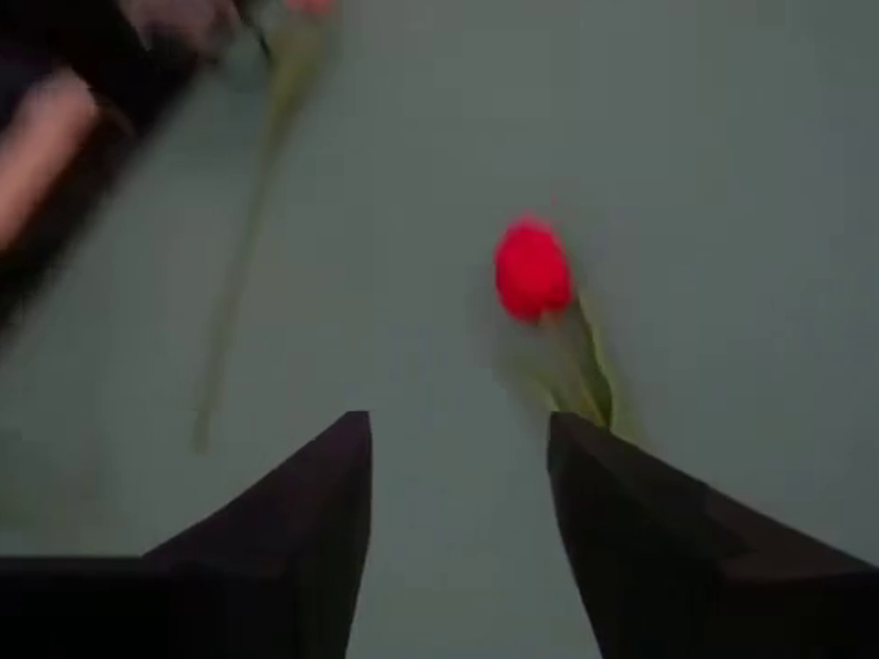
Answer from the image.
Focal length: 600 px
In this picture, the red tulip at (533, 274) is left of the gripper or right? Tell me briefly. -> Right, that's it.
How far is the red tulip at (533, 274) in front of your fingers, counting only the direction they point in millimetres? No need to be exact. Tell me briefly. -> 153 millimeters along the approach axis.
